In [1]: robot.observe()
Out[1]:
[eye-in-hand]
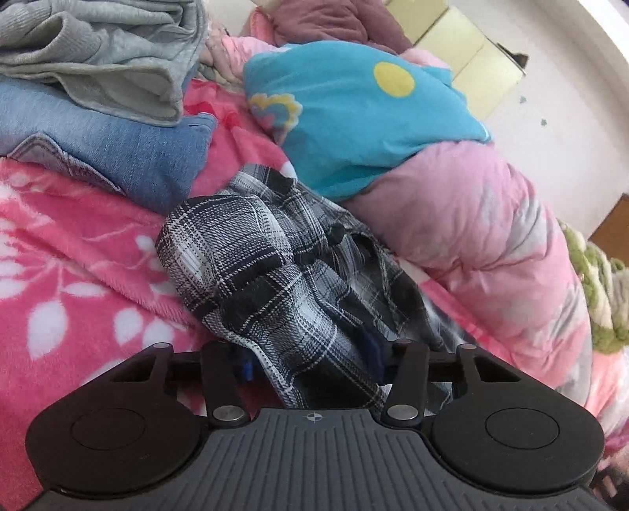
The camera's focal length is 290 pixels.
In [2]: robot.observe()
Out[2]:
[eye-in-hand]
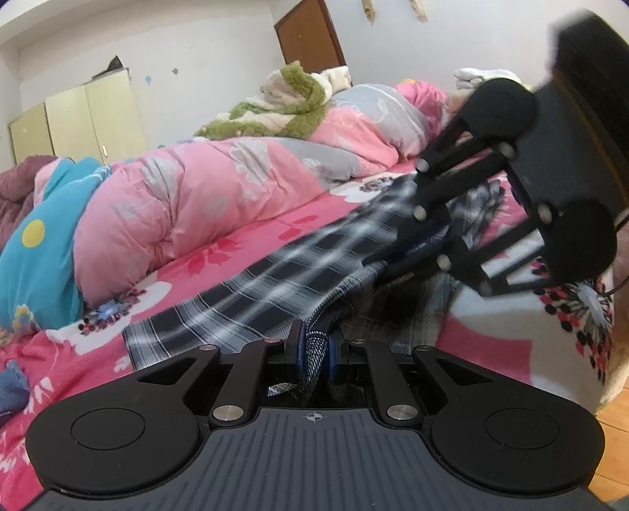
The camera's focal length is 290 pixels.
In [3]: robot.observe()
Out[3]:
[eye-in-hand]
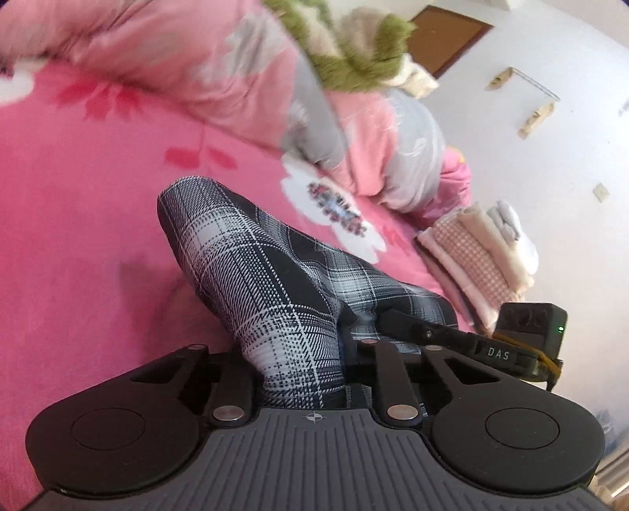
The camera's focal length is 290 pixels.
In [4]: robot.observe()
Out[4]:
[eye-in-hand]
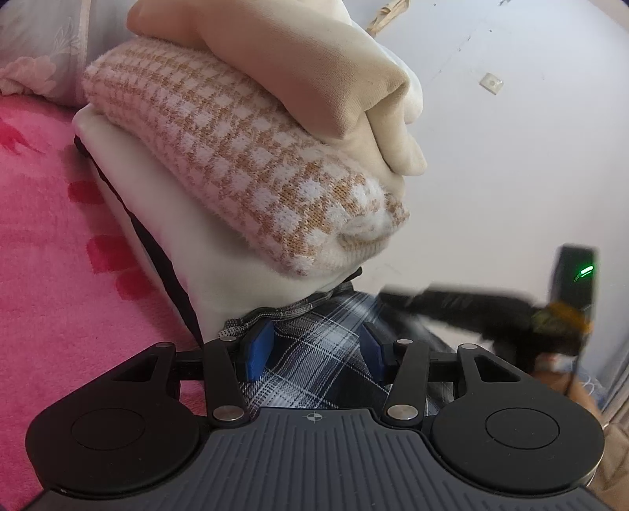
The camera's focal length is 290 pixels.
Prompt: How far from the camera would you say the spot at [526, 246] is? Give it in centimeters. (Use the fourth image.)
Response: 92.4 centimeters

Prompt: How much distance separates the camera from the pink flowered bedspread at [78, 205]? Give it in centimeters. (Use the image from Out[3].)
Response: 15.5 centimeters

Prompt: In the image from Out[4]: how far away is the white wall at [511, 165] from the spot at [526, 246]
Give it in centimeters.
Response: 32.1 centimeters

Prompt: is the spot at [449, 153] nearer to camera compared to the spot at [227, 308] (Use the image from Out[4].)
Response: No

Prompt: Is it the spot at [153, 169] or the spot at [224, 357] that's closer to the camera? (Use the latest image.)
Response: The spot at [224, 357]

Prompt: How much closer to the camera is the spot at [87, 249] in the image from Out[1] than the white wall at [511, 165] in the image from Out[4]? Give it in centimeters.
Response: 83.2 centimeters

